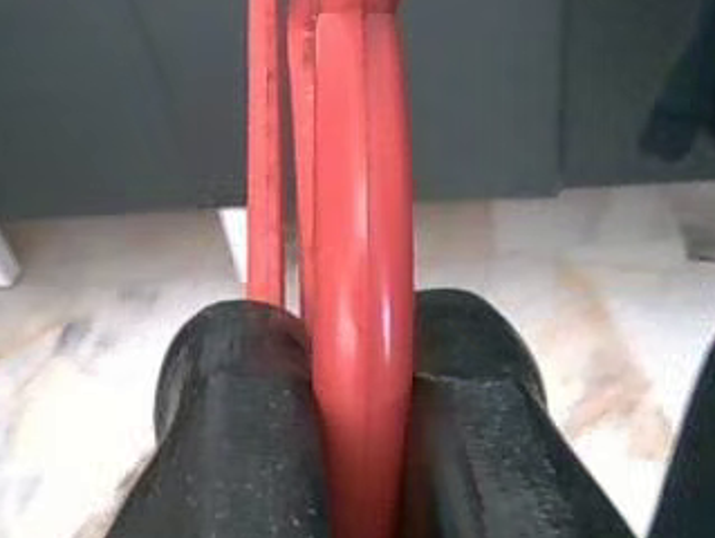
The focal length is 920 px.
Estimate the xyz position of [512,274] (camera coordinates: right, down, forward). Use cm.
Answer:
(17.6, 0.6, 107.2)

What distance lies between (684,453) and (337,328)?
534 millimetres

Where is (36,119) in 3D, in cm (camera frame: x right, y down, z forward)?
(-31.7, -14.8, 88.2)

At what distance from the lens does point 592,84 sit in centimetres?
78.9

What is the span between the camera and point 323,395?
7.5cm

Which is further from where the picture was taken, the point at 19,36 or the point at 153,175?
the point at 153,175

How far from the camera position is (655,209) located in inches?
43.59

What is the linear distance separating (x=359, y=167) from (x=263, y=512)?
3.2 centimetres

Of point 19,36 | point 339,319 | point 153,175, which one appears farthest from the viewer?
point 153,175

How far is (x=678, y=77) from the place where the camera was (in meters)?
0.425

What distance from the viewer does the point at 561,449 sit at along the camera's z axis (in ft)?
0.228

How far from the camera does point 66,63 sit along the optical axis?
0.833 meters

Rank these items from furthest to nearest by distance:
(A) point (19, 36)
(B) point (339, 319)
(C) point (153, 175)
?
(C) point (153, 175), (A) point (19, 36), (B) point (339, 319)

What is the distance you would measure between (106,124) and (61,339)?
0.361 m

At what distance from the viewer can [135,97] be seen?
2.800 feet

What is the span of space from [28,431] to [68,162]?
33.1cm

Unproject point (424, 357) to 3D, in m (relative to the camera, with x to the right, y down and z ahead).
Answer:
(0.006, 0.008, 0.079)

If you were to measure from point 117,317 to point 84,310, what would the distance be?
2.04 inches

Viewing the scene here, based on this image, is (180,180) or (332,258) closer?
(332,258)

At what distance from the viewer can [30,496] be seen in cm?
97.1

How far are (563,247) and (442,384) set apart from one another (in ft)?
3.409

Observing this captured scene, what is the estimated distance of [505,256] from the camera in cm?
109.4

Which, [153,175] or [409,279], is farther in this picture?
[153,175]
